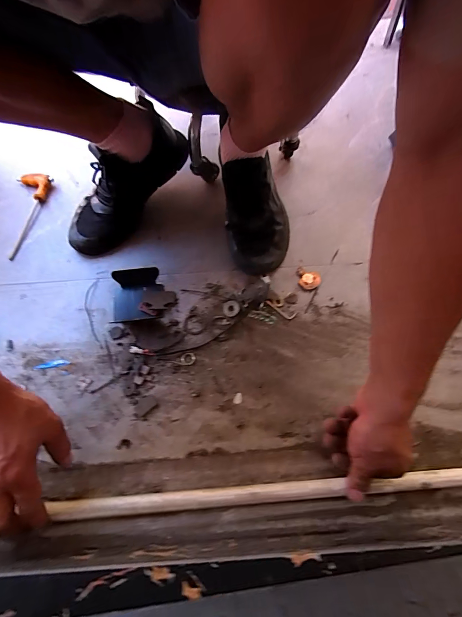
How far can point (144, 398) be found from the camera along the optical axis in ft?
1.576

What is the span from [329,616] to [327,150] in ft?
2.433

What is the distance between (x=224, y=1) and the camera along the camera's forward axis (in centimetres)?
18.4

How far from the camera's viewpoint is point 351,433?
0.376m

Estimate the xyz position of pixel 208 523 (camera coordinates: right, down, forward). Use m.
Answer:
(-0.028, 0.273, 0.417)

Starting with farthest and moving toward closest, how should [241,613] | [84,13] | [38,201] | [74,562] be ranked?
[38,201] > [74,562] > [241,613] > [84,13]

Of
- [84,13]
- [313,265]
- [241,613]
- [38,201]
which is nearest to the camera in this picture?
[84,13]

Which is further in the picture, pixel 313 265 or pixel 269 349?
pixel 313 265

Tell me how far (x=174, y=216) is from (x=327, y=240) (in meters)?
0.295

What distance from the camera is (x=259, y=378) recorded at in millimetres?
488

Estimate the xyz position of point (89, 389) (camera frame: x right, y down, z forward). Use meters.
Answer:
(-0.210, 0.120, 0.485)

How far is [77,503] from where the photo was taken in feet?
1.315

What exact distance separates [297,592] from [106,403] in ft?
1.063

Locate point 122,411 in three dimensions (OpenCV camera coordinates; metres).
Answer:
(-0.157, 0.148, 0.474)

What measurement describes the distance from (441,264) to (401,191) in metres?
0.069

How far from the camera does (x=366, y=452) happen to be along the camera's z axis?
14.18 inches

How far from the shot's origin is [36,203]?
0.638 meters

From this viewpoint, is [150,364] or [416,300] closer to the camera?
[416,300]

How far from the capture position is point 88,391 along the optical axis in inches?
19.06

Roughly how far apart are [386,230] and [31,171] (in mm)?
713

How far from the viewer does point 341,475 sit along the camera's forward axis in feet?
1.361

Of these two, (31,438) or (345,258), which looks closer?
(31,438)

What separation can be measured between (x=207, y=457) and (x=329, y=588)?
195mm
